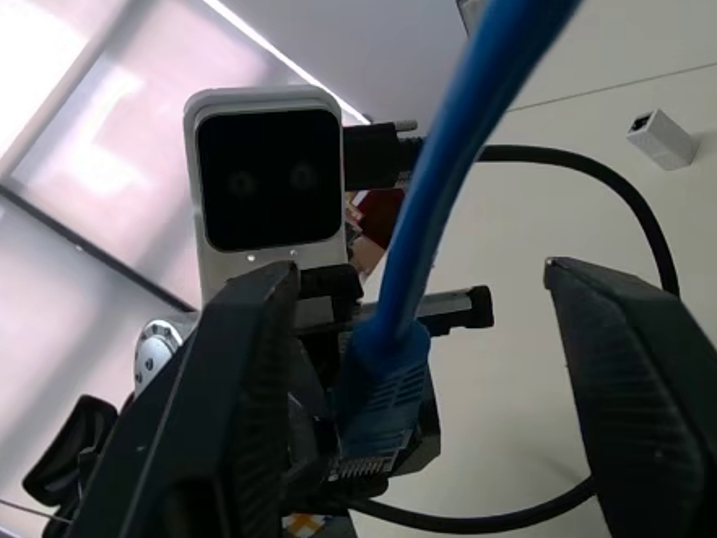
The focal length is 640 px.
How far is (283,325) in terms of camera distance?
0.090 m

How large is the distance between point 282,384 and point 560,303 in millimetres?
45

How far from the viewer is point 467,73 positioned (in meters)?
0.056

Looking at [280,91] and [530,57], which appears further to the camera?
[280,91]

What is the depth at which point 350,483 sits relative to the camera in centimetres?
14.5

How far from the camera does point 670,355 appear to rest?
6.9 centimetres

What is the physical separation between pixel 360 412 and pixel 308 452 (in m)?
0.020

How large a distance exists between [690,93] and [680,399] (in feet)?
1.280

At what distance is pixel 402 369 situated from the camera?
9.7cm

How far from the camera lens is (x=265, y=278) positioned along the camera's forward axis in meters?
0.092

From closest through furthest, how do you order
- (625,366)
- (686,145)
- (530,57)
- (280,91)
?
(530,57)
(625,366)
(280,91)
(686,145)

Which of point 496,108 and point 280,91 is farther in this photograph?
point 280,91

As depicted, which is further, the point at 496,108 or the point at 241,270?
the point at 241,270

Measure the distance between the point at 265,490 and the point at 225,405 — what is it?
0.014 m

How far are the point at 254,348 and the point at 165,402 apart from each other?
11mm

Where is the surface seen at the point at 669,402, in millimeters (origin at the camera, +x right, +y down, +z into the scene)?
(31, 13, 65)

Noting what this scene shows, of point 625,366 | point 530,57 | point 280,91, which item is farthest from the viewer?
point 280,91

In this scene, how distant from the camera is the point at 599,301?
0.082 metres

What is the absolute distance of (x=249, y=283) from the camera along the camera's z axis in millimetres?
89

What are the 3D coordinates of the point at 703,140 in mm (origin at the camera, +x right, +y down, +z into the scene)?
(194, -72, 354)

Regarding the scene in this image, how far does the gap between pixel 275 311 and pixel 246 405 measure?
2.0 centimetres

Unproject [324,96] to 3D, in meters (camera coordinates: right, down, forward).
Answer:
(-0.010, -0.051, 0.187)

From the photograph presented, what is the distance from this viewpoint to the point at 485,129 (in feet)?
0.195
